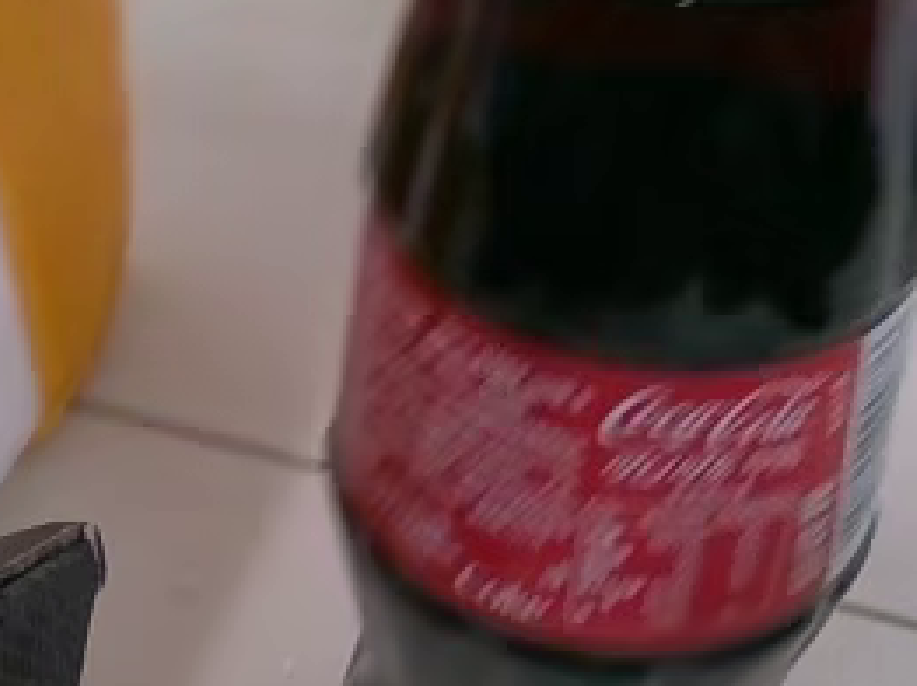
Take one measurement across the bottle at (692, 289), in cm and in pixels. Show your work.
Real size ≈ 4.9 cm
Endpoints: (361, 245), (910, 318)
Size in pixels = √((910 - 361)² + (318 - 245)²) = 554 px
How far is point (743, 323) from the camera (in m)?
0.110
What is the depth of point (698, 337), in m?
0.110
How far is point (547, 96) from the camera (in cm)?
10.4
